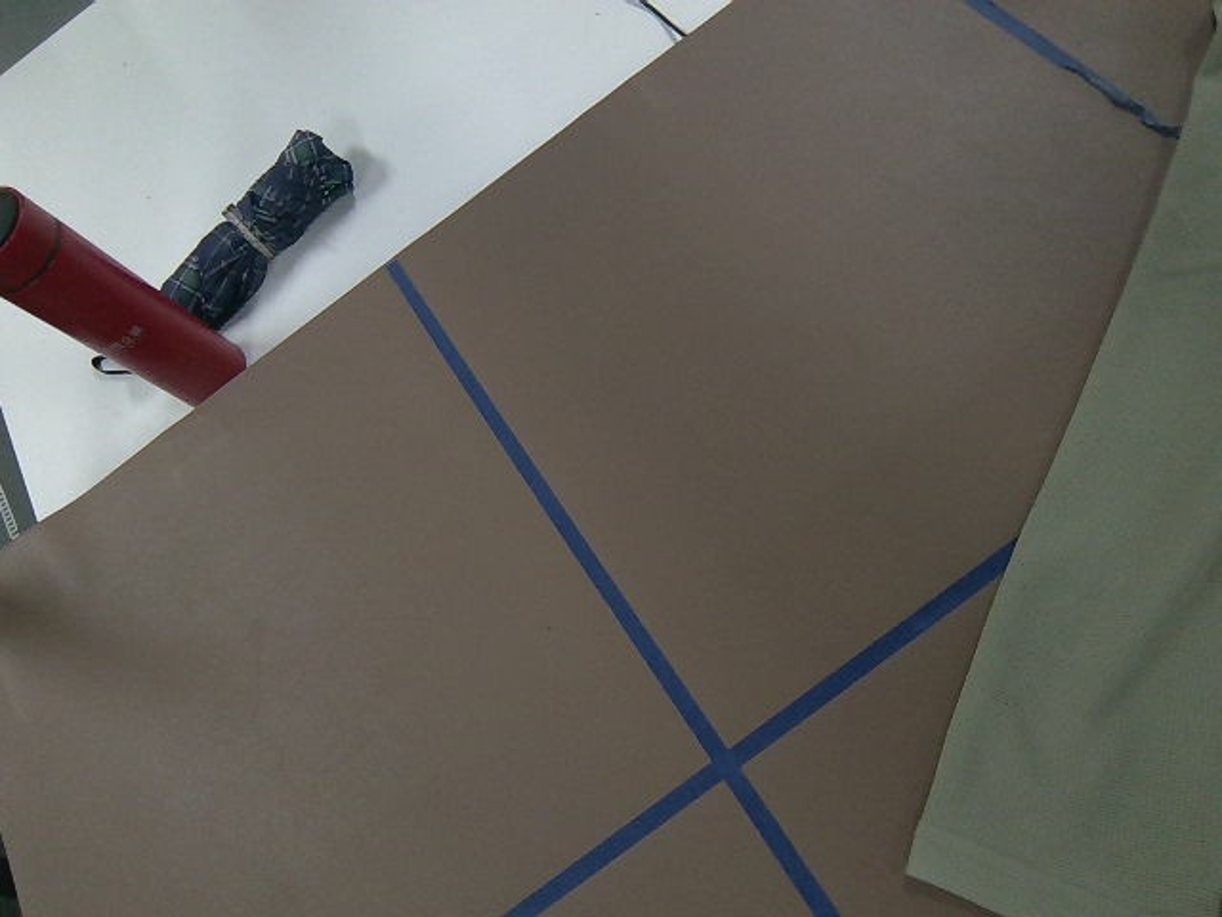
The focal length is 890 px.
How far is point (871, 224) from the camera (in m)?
0.525
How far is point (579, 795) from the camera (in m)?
0.458
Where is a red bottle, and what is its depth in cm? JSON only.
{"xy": [96, 289], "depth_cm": 64.4}
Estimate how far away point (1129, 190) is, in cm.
48.8
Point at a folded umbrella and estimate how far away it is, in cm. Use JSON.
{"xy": [258, 232], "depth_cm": 78.6}
